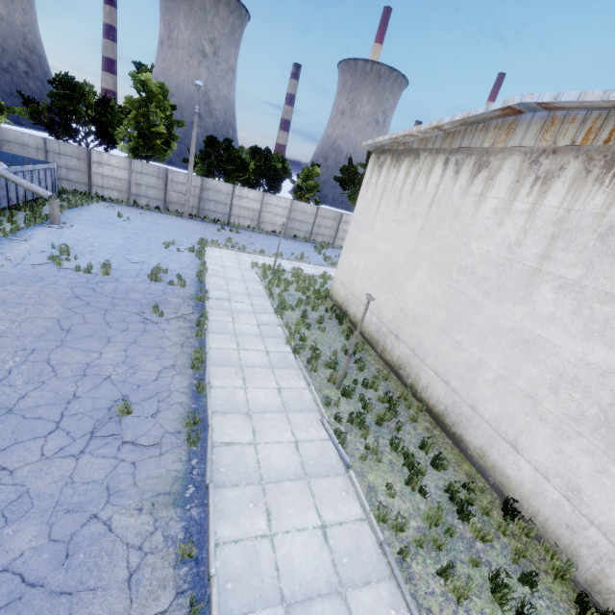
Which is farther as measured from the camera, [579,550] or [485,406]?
[485,406]

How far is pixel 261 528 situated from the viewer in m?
5.52

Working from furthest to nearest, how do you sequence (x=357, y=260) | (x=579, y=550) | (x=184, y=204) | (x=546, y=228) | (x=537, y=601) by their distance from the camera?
(x=184, y=204) > (x=357, y=260) > (x=546, y=228) > (x=579, y=550) > (x=537, y=601)

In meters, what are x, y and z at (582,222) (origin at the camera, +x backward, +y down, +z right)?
(-6.58, -1.82, 5.89)

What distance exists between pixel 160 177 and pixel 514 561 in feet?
104

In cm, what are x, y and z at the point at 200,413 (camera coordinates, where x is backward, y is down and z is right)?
(-758, 262, -264)

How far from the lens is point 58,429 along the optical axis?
6.26 metres

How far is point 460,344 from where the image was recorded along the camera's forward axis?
29.9 ft

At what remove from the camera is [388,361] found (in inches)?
478

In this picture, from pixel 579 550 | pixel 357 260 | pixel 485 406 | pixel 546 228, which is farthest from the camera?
pixel 357 260

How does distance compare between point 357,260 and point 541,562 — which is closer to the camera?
point 541,562

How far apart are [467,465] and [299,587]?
221 inches

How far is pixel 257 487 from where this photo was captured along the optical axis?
244 inches

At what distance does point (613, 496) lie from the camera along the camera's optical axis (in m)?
5.66

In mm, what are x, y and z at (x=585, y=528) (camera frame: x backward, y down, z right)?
(-5980, 4308, 5410)

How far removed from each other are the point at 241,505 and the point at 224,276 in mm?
12726

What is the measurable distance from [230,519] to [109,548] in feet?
6.04

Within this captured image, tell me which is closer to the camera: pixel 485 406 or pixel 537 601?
pixel 537 601

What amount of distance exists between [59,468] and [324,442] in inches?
213

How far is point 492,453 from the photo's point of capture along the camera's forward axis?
310 inches

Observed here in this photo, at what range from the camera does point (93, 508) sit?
16.8ft

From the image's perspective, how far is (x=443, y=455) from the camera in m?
8.45

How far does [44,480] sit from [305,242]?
28.4 meters
